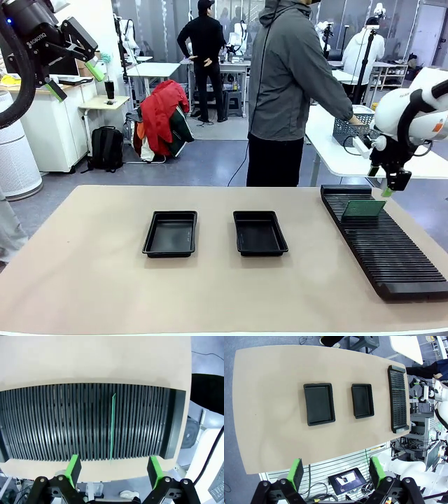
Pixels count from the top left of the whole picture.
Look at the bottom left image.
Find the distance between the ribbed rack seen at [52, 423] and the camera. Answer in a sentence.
It's about 25.1 centimeters away.
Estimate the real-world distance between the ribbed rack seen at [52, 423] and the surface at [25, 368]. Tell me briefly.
About 14.6 centimeters, straight-line.
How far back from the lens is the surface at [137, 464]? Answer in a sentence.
It's about 34.2 centimeters away.
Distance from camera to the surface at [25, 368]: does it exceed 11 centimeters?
Yes.
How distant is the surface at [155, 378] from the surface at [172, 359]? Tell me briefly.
Just about 7.6 centimeters.
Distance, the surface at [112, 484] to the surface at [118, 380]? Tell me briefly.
Roughly 155.5 centimeters.
